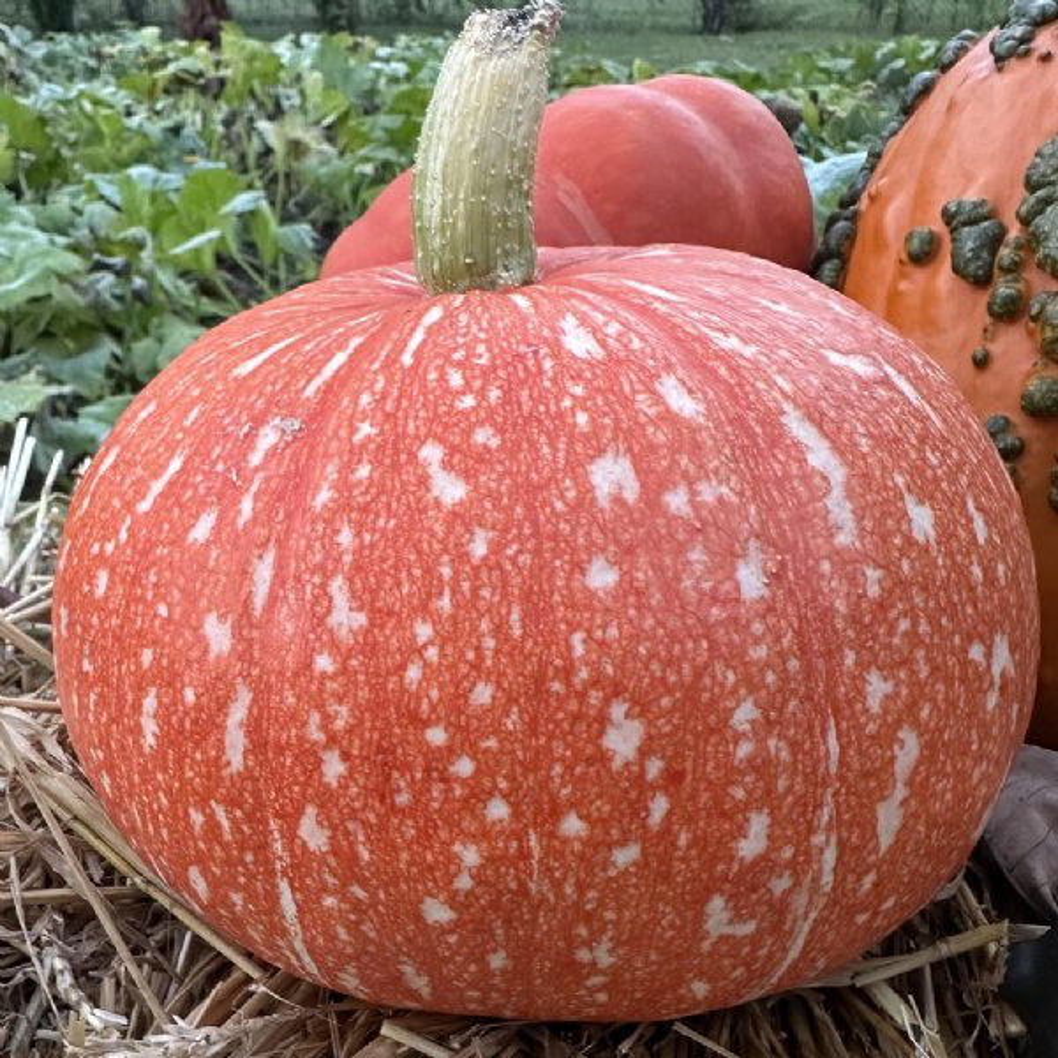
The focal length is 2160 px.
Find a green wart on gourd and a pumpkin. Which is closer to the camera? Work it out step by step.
Green wart on gourd: at (974, 238), depth ≈ 71.3 cm
Pumpkin: at (639, 177), depth ≈ 79.7 cm
Comparison: 71.3 < 79.7
Closer to the camera: green wart on gourd
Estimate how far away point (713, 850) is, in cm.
55.0
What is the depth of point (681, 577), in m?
0.544
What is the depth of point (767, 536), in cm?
55.4
